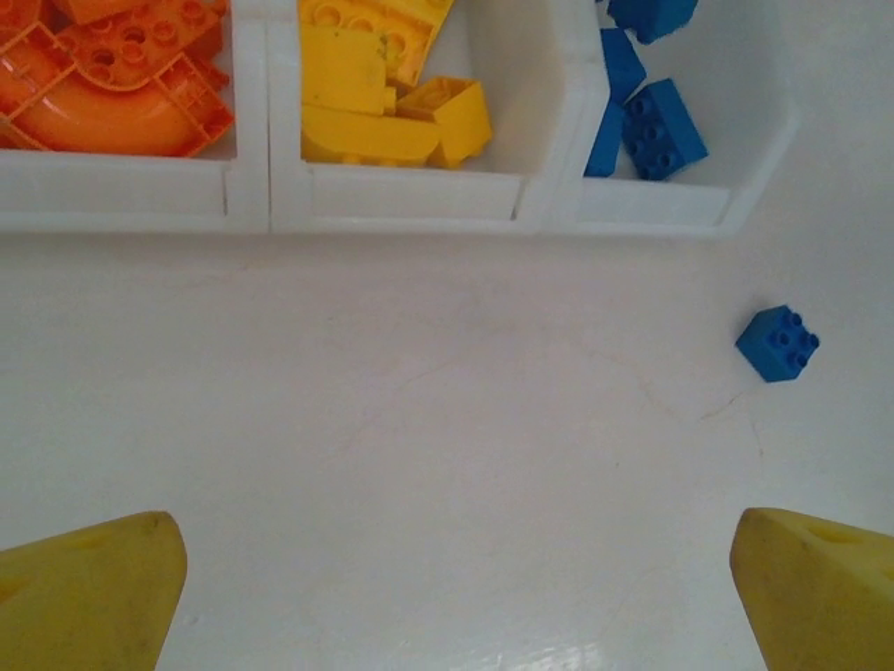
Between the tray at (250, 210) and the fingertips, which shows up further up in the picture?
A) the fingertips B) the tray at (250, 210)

B

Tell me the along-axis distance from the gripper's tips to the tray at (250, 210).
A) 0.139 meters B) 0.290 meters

A

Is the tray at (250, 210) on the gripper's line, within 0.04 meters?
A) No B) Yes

A

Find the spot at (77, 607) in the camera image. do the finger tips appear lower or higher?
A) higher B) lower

A

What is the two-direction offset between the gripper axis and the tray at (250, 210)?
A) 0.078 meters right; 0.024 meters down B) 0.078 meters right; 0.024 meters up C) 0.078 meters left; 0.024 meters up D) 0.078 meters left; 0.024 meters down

C

